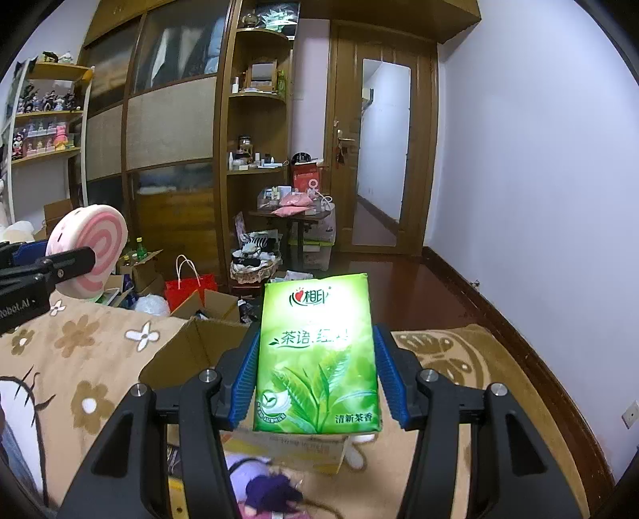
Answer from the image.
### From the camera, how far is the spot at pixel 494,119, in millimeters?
1014 millimeters, roughly.

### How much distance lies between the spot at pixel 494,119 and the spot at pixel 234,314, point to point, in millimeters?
It comes to 1753 millimeters.

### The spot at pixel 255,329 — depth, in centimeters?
Roughly 10.9 centimeters from the viewpoint.

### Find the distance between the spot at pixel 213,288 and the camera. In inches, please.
37.2 inches, roughly.

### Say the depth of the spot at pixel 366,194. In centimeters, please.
192.7 centimeters or so.

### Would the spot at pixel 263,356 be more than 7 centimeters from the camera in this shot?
yes

